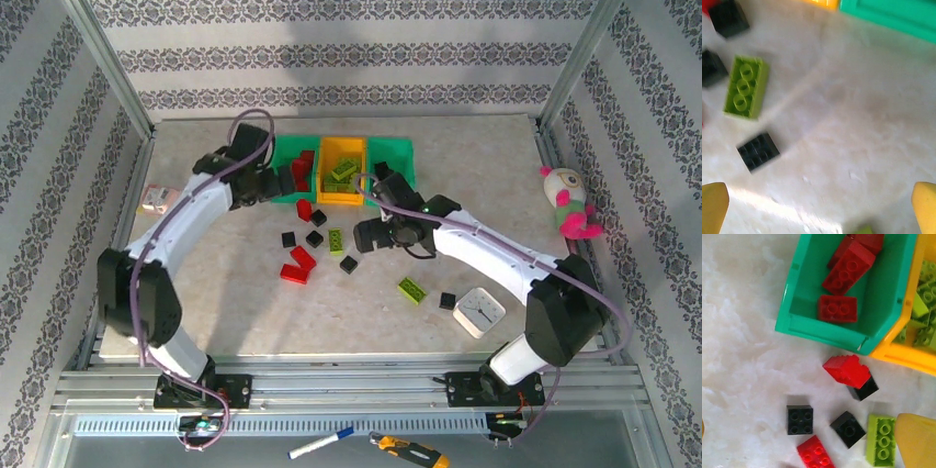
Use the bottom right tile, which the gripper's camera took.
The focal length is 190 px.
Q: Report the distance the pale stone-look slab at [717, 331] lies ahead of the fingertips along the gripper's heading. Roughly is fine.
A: Around 16 cm forward.
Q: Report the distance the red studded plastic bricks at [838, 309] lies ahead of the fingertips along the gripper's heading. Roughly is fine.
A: Around 18 cm forward.
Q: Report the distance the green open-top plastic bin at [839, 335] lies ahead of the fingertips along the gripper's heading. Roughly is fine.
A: Around 14 cm forward.
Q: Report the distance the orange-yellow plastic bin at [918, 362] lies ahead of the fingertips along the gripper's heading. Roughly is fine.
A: Around 15 cm forward.
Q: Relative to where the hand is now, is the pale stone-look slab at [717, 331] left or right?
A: Left, judging by the image.
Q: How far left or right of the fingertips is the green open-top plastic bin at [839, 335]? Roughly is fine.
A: Should be 5 cm right.
